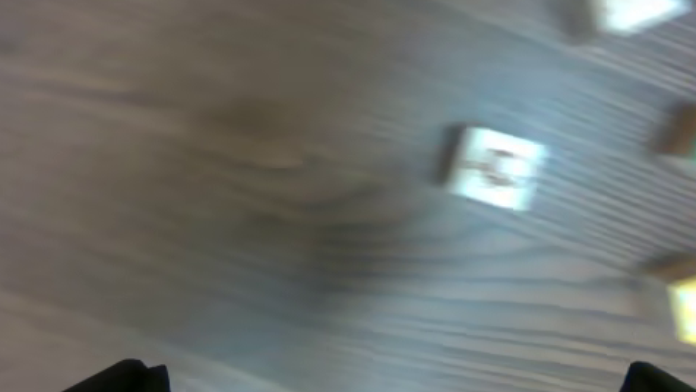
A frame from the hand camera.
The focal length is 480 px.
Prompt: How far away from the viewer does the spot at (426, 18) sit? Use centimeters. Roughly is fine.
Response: 23cm

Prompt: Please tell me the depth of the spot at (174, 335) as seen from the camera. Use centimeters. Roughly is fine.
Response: 26cm

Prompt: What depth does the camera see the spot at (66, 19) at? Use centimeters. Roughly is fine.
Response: 24cm

